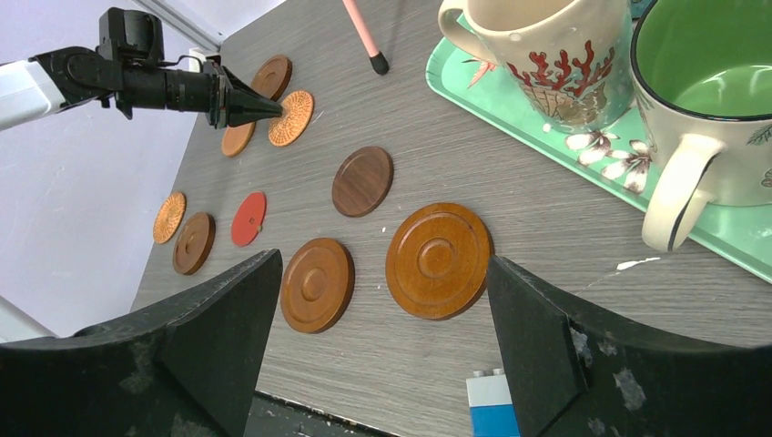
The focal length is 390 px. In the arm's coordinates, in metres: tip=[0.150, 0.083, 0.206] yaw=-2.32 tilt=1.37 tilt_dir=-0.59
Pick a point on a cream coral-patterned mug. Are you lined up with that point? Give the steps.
Cream coral-patterned mug: at (558, 40)
Going straight down, the gripper lands at: (546, 333)
Error right in the picture ≈ 0.069 m
Error up in the picture ≈ 0.142 m
Picture right, in the arm's axes = (cos(yaw), sin(yaw)) = (cos(-2.32), sin(-2.32)) = (-0.681, -0.732)
Picture up, in the arm's axes = (-sin(yaw), cos(yaw)) = (0.732, -0.681)
Move = error right × picture right + error up × picture up = 0.069 × (-0.681, -0.732) + 0.142 × (0.732, -0.681) = (0.057, -0.147) m
Goal = tip + move = (0.150, 0.083) + (0.057, -0.147) = (0.207, -0.064) m
Distance to move = √(0.057² + (-0.147)²) = 0.158 m
Lined up (within 0.02 m)? 0.158 ≥ 0.02, so no
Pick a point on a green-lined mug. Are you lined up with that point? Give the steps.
Green-lined mug: at (700, 55)
Going straight down, the gripper lands at: (546, 333)
Error right in the picture ≈ 0.137 m
Error up in the picture ≈ 0.155 m
Picture right, in the arm's axes = (cos(yaw), sin(yaw)) = (cos(-2.32), sin(-2.32)) = (-0.681, -0.732)
Picture up, in the arm's axes = (-sin(yaw), cos(yaw)) = (0.732, -0.681)
Move = error right × picture right + error up × picture up = 0.137 × (-0.681, -0.732) + 0.155 × (0.732, -0.681) = (0.020, -0.206) m
Goal = tip + move = (0.150, 0.083) + (0.020, -0.206) = (0.170, -0.123) m
Distance to move = √(0.020² + (-0.206)²) = 0.207 m
Lined up (within 0.02 m)? 0.207 ≥ 0.02, so no
